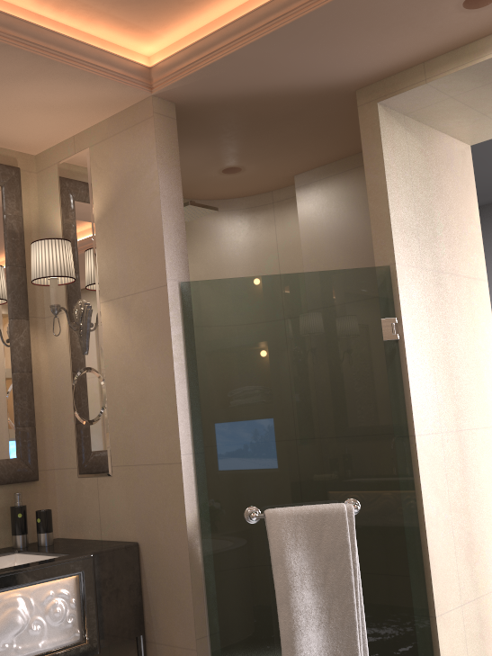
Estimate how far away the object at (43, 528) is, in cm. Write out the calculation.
Edges: (43, 509), (45, 547)
Real span ≈ 14.5 cm
Apparent span = sqrt((45 - 43)^2 + (547 - 509)^2) = 38 px
Focal length ≈ 800 px
Depth = focal length * real span / apparent span = 800 * 14.5 / 38 = 305.3 cm
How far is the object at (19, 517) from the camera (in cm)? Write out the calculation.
Edges: (17, 492), (19, 549)
Real span ≈ 22.1 cm
Apparent span = sqrt((19 - 17)^2 + (549 - 492)^2) = 57 px
Depth = focal length * real span / apparent span = 800 * 22.1 / 57 = 310.2 cm
